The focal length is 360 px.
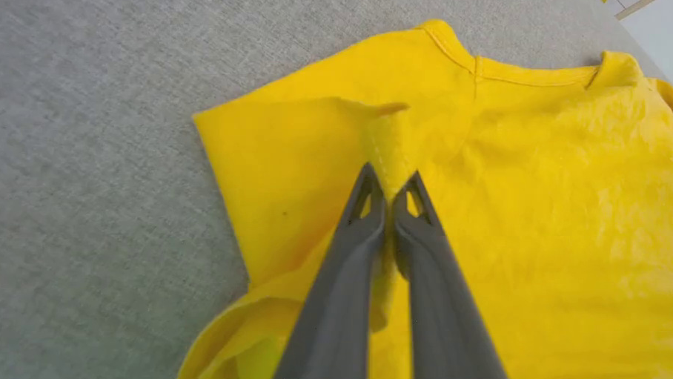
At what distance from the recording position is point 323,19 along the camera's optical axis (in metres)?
0.15

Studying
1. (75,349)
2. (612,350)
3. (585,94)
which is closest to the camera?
(75,349)

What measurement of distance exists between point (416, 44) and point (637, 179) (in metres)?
0.19

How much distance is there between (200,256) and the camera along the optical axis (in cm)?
12.0

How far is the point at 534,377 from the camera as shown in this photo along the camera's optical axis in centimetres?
16.1

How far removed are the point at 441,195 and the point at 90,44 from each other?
138mm

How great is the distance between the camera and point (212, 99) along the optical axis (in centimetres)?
12.7

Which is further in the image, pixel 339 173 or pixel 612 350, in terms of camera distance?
pixel 612 350

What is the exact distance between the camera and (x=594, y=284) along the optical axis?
7.25 inches

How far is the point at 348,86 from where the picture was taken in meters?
0.14

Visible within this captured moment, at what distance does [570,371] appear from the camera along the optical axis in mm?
169

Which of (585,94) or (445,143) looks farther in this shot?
(585,94)

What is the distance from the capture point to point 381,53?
0.507ft

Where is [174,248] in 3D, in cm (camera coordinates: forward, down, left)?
(11.8, 1.8, 4.9)

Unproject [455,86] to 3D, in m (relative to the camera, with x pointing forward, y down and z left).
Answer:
(0.169, -0.051, -0.059)

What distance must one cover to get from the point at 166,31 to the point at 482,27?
161 mm

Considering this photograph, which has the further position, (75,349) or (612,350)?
(612,350)

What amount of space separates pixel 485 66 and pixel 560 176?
0.247 ft

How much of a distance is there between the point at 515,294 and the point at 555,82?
133 millimetres

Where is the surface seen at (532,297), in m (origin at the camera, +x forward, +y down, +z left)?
(0.167, 0.051, -0.093)

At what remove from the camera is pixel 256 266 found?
12.5cm

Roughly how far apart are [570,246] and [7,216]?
0.751 ft

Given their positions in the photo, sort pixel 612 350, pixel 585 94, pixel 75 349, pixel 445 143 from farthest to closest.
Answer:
pixel 585 94, pixel 612 350, pixel 445 143, pixel 75 349
